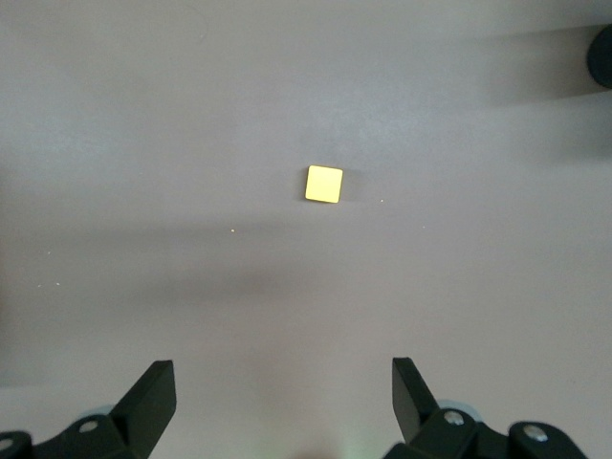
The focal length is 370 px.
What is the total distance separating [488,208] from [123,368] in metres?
0.671

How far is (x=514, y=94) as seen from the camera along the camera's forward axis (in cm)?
55.5

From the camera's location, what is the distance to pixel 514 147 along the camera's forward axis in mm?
569

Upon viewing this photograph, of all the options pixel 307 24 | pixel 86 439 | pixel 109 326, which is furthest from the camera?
pixel 109 326

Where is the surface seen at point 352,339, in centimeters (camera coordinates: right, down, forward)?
(7.5, 18.5, 62.9)

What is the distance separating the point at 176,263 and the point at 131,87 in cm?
28.1

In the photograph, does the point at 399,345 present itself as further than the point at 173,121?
Yes

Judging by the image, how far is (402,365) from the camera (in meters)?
0.144

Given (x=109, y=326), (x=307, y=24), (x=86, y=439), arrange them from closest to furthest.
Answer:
(x=86, y=439), (x=307, y=24), (x=109, y=326)

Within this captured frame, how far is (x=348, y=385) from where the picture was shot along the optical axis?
64.3 cm

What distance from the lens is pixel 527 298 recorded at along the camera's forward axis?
2.011ft

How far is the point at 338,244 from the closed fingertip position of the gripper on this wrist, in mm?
441

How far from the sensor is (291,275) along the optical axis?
0.609 metres

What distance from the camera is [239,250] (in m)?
0.602

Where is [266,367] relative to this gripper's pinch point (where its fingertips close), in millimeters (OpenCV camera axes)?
(-62, 177, 475)

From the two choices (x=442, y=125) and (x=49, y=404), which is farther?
(x=49, y=404)

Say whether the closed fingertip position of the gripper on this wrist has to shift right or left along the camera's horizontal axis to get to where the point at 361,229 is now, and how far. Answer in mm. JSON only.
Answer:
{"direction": "right", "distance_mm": 97}

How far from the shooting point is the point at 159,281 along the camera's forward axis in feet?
2.012

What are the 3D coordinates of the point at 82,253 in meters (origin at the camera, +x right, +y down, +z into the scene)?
(-0.372, 0.038, 0.606)

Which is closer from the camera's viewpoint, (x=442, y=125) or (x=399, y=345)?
(x=442, y=125)

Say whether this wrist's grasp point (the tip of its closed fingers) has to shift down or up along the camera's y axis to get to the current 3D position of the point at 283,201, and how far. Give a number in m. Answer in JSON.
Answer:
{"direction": "up", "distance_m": 0.107}

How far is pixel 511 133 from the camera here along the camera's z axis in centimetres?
56.6

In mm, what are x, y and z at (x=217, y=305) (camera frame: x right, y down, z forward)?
(-152, 125, 620)

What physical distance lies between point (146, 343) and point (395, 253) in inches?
17.67

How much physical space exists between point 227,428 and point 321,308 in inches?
11.22

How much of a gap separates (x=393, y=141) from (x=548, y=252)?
1.034 ft

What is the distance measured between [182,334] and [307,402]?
0.816 ft
